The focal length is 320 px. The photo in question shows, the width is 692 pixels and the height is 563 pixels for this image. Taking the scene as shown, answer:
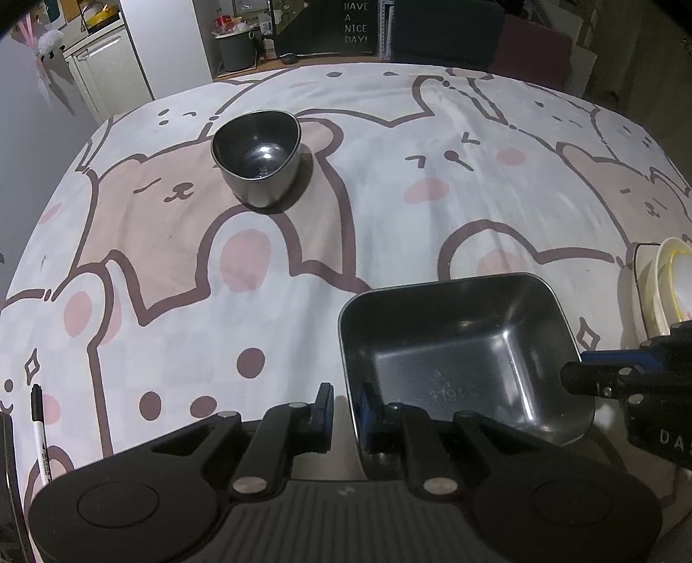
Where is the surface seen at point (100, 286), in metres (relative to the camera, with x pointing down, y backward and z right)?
(-0.028, -0.237, -0.228)

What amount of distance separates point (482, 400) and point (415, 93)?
0.405 m

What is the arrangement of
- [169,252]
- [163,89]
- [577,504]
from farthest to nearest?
[163,89], [169,252], [577,504]

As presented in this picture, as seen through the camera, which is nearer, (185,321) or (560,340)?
(560,340)

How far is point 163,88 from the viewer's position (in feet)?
4.651

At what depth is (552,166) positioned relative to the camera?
30.2 centimetres

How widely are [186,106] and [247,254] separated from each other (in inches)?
13.85

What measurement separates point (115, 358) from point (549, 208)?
1.385ft

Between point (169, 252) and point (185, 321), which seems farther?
point (169, 252)

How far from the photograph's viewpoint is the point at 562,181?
29.1 cm

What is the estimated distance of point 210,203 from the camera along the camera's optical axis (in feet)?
0.895

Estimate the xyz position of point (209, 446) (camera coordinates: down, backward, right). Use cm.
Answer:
(3.4, -7.6, -3.6)

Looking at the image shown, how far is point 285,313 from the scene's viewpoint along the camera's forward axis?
0.730ft

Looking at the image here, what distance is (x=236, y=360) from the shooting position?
0.208 meters

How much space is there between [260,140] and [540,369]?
314mm

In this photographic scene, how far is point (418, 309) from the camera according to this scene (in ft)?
0.583

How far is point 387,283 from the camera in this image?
0.231 m

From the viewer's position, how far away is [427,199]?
269 millimetres

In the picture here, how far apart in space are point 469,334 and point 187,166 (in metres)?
0.331

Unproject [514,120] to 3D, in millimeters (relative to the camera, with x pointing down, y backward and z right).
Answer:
(-274, -345, 237)

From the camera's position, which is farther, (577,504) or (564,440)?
(564,440)

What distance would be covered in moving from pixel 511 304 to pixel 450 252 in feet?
0.252

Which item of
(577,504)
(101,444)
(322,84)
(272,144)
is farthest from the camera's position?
(322,84)
